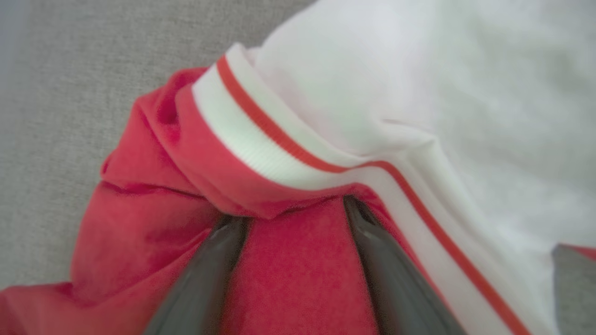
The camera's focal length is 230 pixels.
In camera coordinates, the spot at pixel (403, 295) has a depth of six centimetres.
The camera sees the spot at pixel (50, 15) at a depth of eleven centimetres.
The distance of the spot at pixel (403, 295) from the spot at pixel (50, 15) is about nineteen centimetres.
